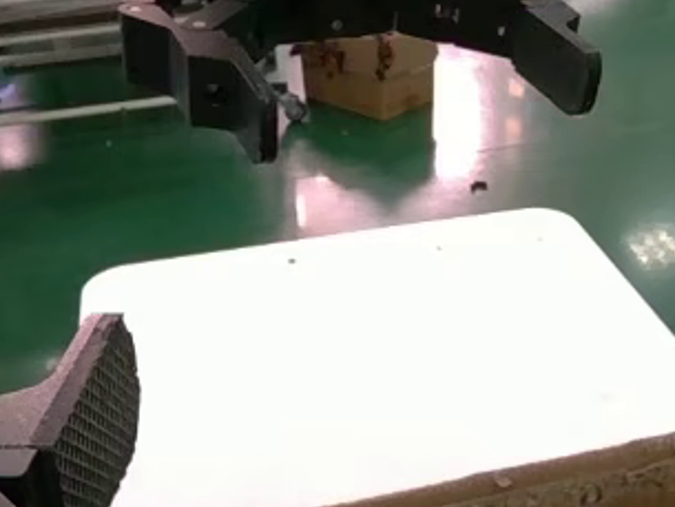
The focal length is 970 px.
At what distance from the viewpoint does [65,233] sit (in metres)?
2.663

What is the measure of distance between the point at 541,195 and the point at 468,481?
2.388 m

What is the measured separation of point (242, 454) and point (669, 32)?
11.434 feet

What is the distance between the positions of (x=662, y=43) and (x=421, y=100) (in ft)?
3.727

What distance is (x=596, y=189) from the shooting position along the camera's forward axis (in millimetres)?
2751

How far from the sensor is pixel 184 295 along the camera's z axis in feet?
3.507

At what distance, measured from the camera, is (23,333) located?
2259 mm

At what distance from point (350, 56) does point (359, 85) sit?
9.9cm

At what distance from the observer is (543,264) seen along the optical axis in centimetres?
108.8

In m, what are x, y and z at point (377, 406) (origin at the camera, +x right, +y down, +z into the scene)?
(0.037, 0.141, 0.886)

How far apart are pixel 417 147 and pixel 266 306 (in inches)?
80.92

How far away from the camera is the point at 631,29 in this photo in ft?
12.777

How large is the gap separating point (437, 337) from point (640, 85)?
2.708m

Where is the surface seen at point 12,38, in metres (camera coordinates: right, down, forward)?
(-0.979, -0.646, 2.978)

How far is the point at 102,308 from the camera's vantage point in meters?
1.053

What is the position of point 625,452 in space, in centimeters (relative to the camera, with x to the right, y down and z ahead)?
(12.9, 8.9, 42.3)

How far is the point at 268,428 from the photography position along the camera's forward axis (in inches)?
34.22

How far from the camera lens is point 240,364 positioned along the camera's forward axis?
95.1 centimetres
